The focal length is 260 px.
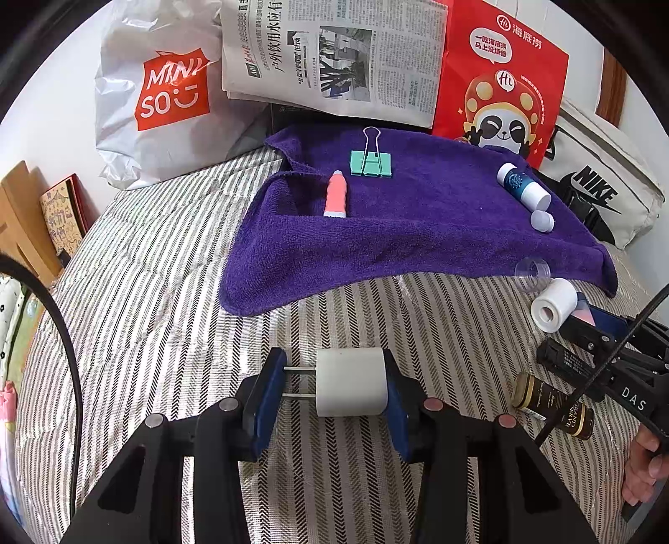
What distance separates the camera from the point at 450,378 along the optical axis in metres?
0.12

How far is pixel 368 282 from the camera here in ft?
0.52

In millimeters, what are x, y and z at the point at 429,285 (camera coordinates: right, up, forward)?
(65, 3, 158)

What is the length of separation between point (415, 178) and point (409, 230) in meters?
0.14

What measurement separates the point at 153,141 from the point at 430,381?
331 mm

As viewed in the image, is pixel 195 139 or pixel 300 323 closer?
pixel 300 323

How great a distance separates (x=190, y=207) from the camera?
21.2 centimetres

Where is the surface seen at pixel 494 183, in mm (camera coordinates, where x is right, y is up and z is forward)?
(221, 143, 270)

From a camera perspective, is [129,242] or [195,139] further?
[195,139]

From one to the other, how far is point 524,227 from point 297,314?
0.25 m

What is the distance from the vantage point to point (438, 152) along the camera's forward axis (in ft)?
0.90

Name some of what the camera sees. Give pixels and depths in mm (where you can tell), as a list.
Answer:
- white plug charger [350, 382]: 95 mm
- green binder clip [371, 162]: 235 mm
- newspaper [334, 55]
- purple towel [418, 226]: 139 mm
- blue-and-white bottle [523, 189]: 228 mm
- pink pen [335, 196]: 191 mm

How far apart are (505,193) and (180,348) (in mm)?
369

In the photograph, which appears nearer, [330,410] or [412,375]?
[330,410]

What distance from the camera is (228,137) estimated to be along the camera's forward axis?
9.76 inches

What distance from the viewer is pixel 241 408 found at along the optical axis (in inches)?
2.94

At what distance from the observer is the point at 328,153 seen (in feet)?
0.85

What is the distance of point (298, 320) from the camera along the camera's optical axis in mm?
140
